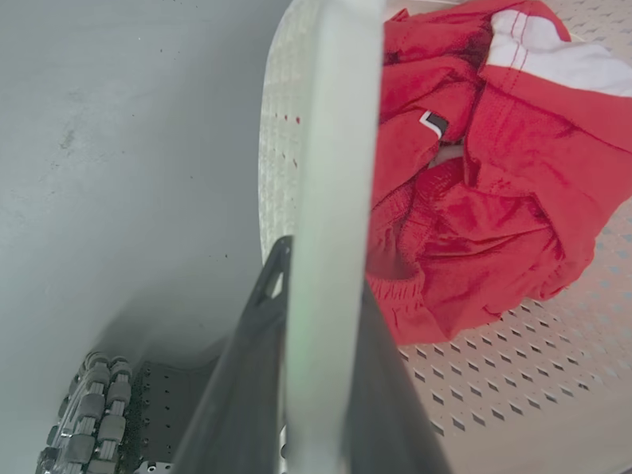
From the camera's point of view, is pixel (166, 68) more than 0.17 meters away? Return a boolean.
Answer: True
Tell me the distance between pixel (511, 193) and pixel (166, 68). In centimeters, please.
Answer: 33.5 centimeters or so.
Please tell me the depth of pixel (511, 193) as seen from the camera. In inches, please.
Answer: About 8.6 inches.
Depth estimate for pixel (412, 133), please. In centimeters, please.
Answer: I'd estimate 22.0 centimeters.
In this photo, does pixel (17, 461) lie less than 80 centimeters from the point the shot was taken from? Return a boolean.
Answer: True
